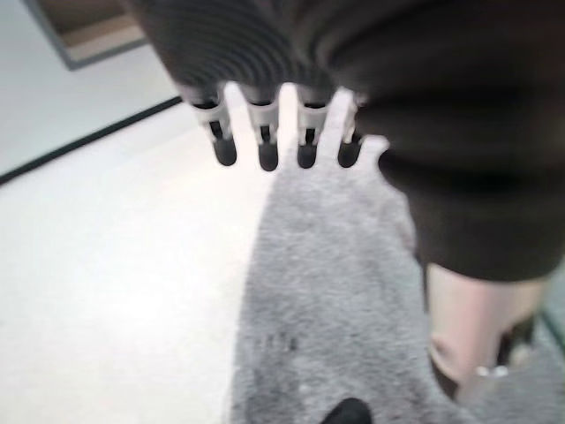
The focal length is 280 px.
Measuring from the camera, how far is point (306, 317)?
591 mm

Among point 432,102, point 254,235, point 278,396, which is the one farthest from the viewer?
point 254,235

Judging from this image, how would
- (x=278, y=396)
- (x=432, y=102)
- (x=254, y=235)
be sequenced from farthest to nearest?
(x=254, y=235) > (x=278, y=396) > (x=432, y=102)

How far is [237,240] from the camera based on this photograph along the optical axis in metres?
0.71

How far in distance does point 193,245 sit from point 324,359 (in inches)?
16.46

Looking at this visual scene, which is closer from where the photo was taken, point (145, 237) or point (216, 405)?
point (216, 405)

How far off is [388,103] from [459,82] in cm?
1.8

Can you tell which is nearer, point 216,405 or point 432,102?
point 432,102

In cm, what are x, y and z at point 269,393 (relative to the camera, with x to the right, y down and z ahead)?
(-3.4, 31.3, 52.4)

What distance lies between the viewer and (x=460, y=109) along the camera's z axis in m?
0.07

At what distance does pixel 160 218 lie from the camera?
29.93 inches

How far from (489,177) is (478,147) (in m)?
0.01

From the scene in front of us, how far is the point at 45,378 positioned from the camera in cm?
58.1

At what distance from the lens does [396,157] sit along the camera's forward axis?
0.09m

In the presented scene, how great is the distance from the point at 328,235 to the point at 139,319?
483 mm

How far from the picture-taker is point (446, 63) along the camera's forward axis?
6.1cm

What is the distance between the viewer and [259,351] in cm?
56.4

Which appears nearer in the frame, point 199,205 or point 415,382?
point 415,382

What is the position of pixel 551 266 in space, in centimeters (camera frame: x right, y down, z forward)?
(9.9, 1.4, 10.2)

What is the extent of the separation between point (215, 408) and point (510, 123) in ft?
2.05

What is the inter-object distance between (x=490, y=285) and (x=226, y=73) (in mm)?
129

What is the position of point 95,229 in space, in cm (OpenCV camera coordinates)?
(-52.6, 0.1, 75.8)

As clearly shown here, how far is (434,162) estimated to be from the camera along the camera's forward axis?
8.1 centimetres
